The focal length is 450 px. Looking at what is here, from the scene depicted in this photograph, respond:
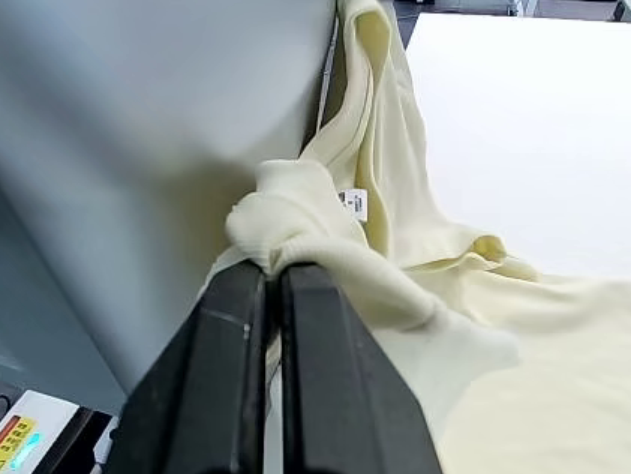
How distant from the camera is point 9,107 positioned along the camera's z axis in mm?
85

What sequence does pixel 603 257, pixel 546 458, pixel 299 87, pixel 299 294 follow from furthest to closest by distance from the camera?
pixel 603 257, pixel 546 458, pixel 299 87, pixel 299 294

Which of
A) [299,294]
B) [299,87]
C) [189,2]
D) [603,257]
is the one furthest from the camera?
[603,257]

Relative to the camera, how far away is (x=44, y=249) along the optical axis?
0.332ft

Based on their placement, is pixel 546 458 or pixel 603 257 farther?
pixel 603 257

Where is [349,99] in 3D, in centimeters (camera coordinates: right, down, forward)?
(1.3, -5.4, 18.1)

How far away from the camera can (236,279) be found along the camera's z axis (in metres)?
0.084

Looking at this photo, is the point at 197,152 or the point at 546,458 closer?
the point at 197,152

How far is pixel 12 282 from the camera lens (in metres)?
0.112

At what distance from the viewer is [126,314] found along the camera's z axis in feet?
0.394

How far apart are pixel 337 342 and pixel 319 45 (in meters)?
0.150

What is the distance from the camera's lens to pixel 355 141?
178 millimetres

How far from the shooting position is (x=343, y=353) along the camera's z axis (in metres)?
0.068

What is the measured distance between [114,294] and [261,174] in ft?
0.164

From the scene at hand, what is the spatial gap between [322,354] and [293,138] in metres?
0.113

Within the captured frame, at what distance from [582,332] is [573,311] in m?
0.014

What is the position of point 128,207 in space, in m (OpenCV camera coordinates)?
(-0.048, -0.007, 0.112)

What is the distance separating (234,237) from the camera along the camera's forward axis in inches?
3.84

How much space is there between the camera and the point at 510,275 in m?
0.337

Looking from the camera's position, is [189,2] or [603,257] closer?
[189,2]

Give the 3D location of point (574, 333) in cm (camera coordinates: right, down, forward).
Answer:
(16.3, 6.1, 30.3)

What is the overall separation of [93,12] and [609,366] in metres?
0.321
